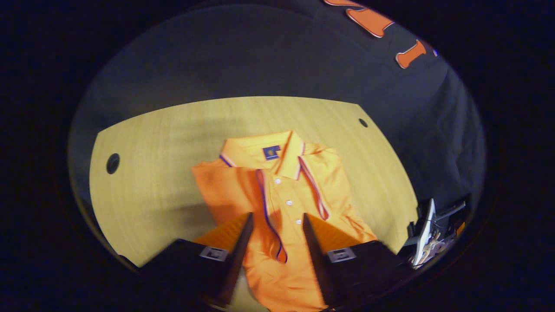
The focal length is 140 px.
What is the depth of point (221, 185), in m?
0.222
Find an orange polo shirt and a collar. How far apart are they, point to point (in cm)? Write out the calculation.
Orange polo shirt: at (276, 177), depth ≈ 26.3 cm
Collar: at (241, 154), depth ≈ 26.6 cm
Gap across the image ≈ 8.4 cm
Depth gap = 26.6 - 26.3 = 0.3 cm
Straight-line distance = √(gap across the image² + depth gap²) = √(8.4² + 0.3²) = 8.4 cm
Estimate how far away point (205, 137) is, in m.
0.268
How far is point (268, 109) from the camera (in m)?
0.367
